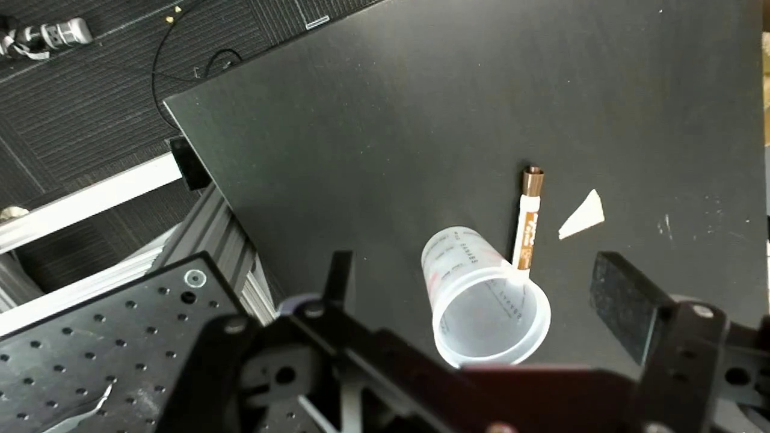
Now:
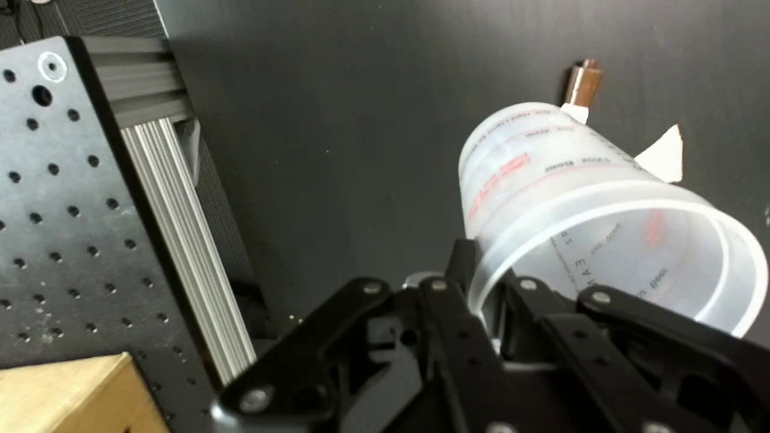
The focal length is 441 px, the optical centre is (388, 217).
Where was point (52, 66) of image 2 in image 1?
[195, 278]
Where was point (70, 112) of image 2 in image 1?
[210, 303]
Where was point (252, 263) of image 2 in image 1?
hidden
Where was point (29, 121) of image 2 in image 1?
[179, 316]
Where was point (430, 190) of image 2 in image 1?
hidden
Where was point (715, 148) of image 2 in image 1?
[621, 197]
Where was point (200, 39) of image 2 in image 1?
[257, 205]
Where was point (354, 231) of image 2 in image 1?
[391, 305]
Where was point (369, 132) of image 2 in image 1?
[392, 238]
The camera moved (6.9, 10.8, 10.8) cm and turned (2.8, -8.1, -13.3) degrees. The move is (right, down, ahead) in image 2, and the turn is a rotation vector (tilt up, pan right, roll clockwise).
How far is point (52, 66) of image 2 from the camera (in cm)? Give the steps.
Match in image 1: (195, 278)
Lens distortion: small
Corrected for the turn = (195, 278) rotated by (-2.8, 8.1, 13.3) degrees = (253, 259)
Shift in x = 253 - 52 = 201 px
Pixels from centre = 253 - 388 = -135 px
Depth = (focal length × move right - pixels from centre × move ahead) / shift = (441 × 6.9 - (-135) × 10.8) / 201 = (3042.9 - (-1458)) / 201 = 4500.9 / 201 = 22.4 cm
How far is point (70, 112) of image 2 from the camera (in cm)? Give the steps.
Match in image 1: (210, 303)
Lens distortion: small
Corrected for the turn = (210, 303) rotated by (-2.8, 8.1, 13.3) degrees = (261, 286)
Shift in x = 261 - 70 = 191 px
Pixels from centre = 261 - 388 = -127 px
Depth = (focal length × move right - pixels from centre × move ahead) / shift = (441 × 6.9 - (-127) × 10.8) / 191 = (3042.9 - (-1371.6)) / 191 = 4414.5 / 191 = 23.1 cm
